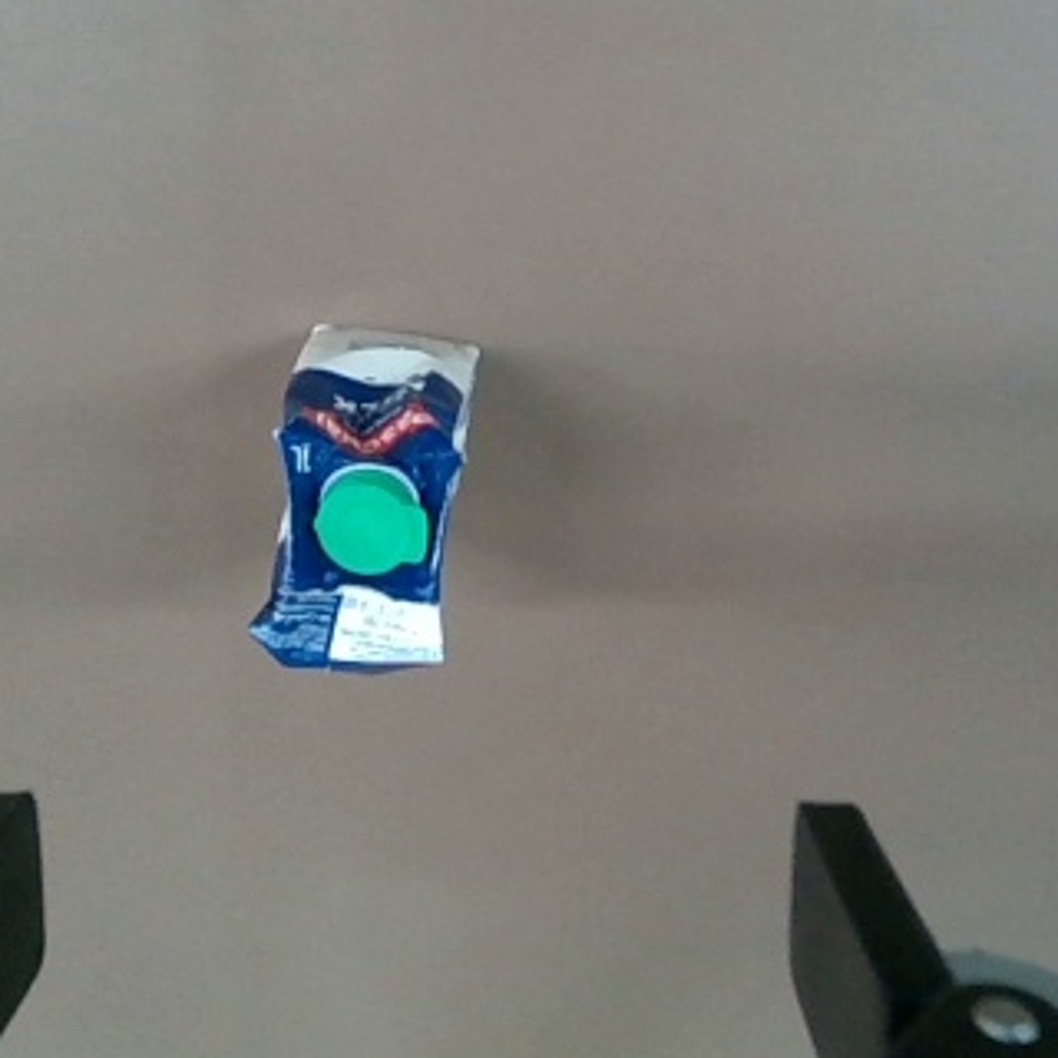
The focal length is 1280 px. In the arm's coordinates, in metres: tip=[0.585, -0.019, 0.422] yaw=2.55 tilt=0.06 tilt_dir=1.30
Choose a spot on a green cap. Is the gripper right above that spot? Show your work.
Green cap: pixel (368, 527)
Where the gripper would land: (460, 391)
Gap right in the image ≈ -0.028 m
Gap up in the image ≈ -0.028 m
Image right, in the arm's axes = (cos(yaw), sin(yaw)) = (cos(2.55), sin(2.55)) = (-0.830, 0.558)
Image up, in the arm's axes = (-sin(yaw), cos(yaw)) = (-0.558, -0.830)
Move = gap right · image right + gap up · image up = -0.028 · (-0.830, 0.558) + (-0.028) · (-0.558, -0.830) = (0.039, 0.008) m
New position = tip + move = (0.585, -0.019) + (0.039, 0.008) = (0.624, -0.011) m
Distance to move = √(0.039² + 0.008²) = 0.040 m
Lined up (within 0.02 m)? 0.040 ≥ 0.02, so no
